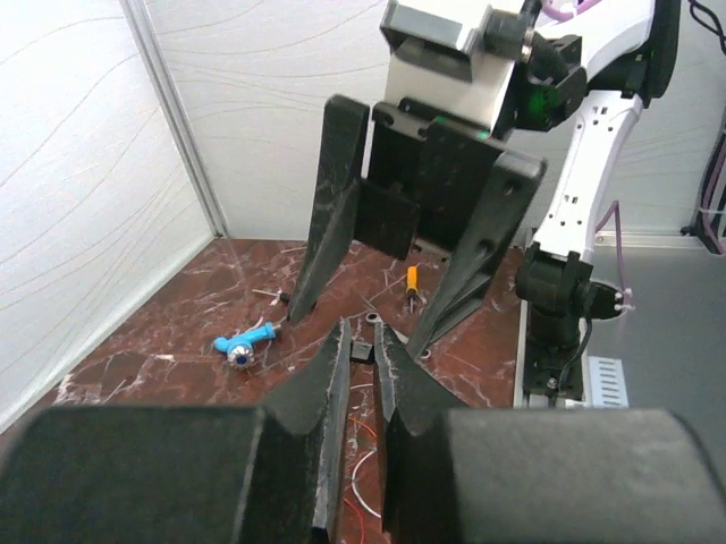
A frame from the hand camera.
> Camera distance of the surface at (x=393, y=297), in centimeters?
That's 75.0 cm.
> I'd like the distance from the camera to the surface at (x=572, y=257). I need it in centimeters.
Its depth is about 50.7 cm.
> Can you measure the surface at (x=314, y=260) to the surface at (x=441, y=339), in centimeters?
Somewhere around 45.0 cm.
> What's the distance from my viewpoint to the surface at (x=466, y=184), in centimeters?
Estimated at 22.8 cm.
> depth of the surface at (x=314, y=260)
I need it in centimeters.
Roughly 23.5 cm from the viewpoint.
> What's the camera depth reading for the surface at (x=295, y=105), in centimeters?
Depth: 85.2 cm.
